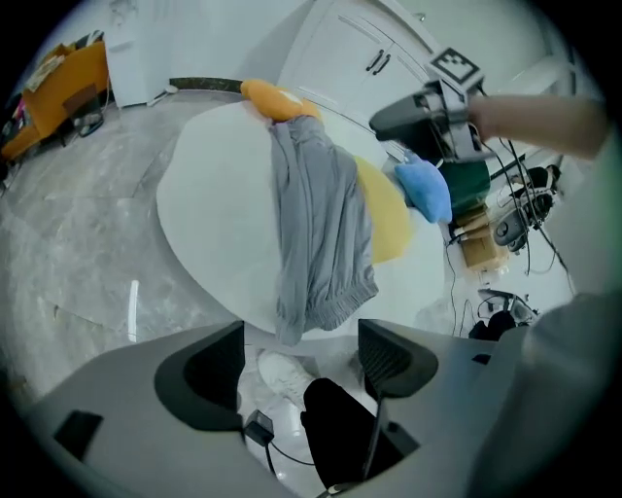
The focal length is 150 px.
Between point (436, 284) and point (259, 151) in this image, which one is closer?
point (259, 151)

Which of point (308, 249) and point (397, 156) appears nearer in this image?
point (308, 249)

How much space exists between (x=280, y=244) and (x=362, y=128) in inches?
33.73

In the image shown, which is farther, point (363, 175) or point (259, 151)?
point (363, 175)

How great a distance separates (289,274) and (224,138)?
27.4 cm

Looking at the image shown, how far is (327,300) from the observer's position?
0.748ft

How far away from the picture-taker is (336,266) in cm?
23.9

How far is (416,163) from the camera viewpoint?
0.438 meters

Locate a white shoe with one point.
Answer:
(281,370)

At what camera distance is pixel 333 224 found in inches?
9.67

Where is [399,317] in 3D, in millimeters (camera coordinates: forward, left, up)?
(288, -210, -153)

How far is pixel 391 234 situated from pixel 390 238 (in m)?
0.012

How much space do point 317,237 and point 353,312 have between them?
0.146m

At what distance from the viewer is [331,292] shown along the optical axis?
23.3 cm

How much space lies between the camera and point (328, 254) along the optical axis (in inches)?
9.35

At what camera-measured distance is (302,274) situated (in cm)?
20.9

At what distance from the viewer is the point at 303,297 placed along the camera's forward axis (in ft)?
0.668

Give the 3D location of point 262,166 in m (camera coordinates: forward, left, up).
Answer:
(0.226, 0.078, 0.145)
